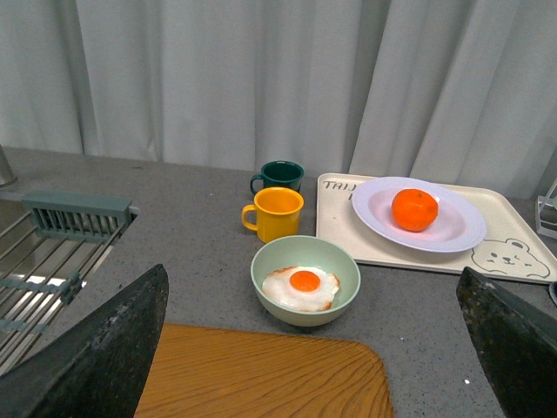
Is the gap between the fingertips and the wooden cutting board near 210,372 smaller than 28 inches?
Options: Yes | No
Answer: Yes
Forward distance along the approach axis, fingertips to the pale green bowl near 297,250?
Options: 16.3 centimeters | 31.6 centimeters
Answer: 31.6 centimeters
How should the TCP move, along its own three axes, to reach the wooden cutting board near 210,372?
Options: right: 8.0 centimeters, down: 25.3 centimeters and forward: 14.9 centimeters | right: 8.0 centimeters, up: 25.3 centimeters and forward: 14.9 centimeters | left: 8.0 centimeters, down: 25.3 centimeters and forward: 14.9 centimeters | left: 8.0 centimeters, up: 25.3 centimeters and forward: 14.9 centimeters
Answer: left: 8.0 centimeters, down: 25.3 centimeters and forward: 14.9 centimeters
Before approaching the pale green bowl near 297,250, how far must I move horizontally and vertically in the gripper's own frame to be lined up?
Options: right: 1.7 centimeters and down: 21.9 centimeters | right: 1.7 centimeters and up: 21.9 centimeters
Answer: right: 1.7 centimeters and down: 21.9 centimeters
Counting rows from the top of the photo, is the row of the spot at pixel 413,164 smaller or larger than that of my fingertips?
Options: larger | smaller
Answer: smaller
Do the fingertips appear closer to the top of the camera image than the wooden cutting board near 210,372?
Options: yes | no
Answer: yes
